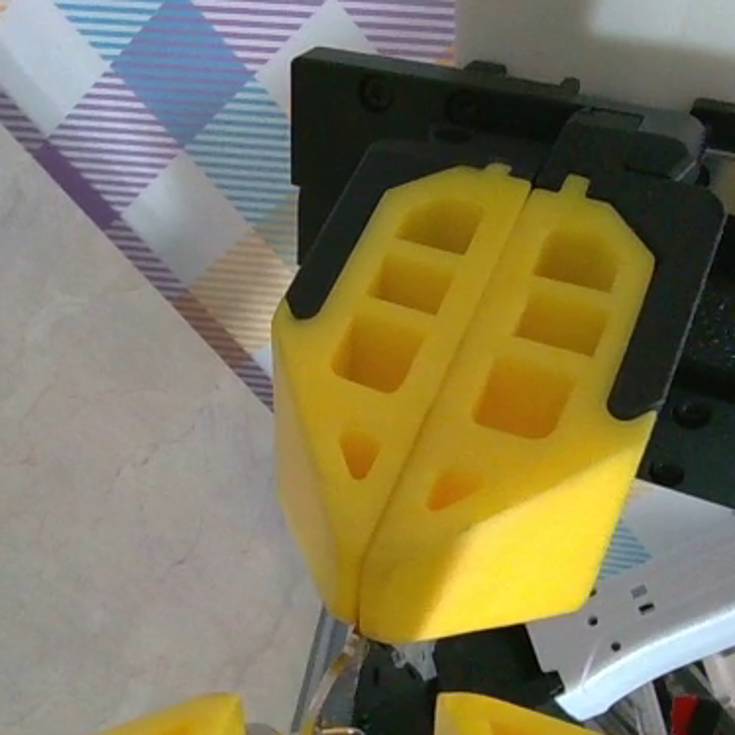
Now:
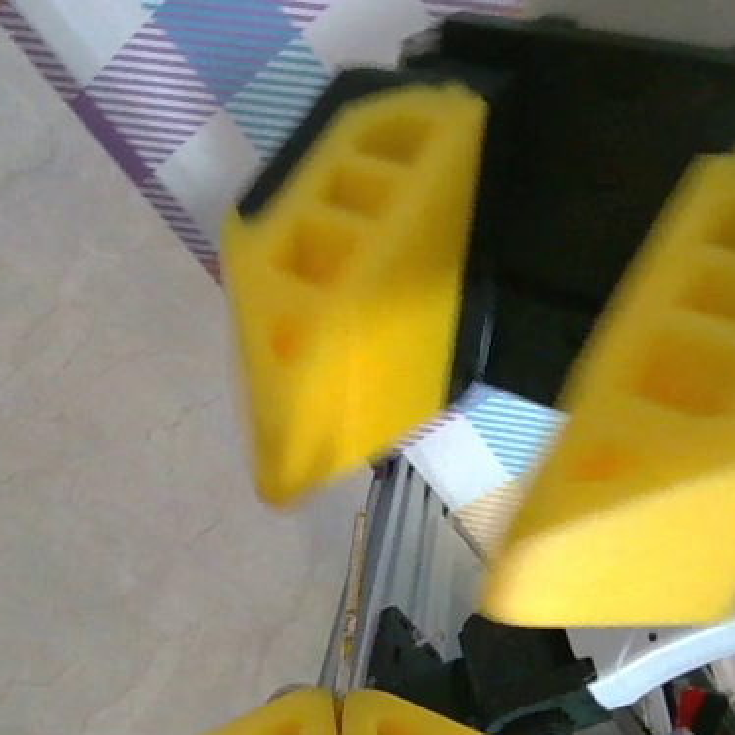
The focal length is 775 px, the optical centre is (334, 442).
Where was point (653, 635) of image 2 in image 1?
[616, 646]
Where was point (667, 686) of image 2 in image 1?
[661, 695]
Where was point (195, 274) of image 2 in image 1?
[163, 312]
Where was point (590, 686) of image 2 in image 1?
[558, 698]
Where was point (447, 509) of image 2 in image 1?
hidden
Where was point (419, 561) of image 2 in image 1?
hidden
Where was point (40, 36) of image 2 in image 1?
[2, 90]
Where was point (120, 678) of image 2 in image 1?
[92, 714]
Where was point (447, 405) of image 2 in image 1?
moved
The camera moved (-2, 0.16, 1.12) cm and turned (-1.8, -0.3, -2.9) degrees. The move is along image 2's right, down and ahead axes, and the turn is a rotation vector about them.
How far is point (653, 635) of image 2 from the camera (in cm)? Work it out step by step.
Same point in image 1: (616, 646)
Lens distortion: small
With the camera's turn undone = (616, 646) rotated by (1.8, 0.3, 2.9) degrees = (608, 635)
Parallax in x = 608 - 653 = -45 px
Pixels from centre = 608 - 334 = 274 px
Depth = (focal length * move right - pixels from centre * move ahead) / parallax = (775 * (-2) - 274 * 1.12) / (-45) = (-1550 - 306.88) / (-45) = -1856.88 / (-45) = 41.3 cm
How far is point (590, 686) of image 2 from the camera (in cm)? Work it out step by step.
Same point in image 1: (558, 698)
Lens distortion: small
With the camera's turn undone = (558, 698) rotated by (1.8, 0.3, 2.9) degrees = (548, 683)
Parallax in x = 548 - 590 = -42 px
Pixels from centre = 548 - 334 = 214 px
Depth = (focal length * move right - pixels from centre * move ahead) / parallax = (775 * (-2) - 214 * 1.12) / (-42) = (-1550 - 239.68) / (-42) = -1789.68 / (-42) = 42.6 cm
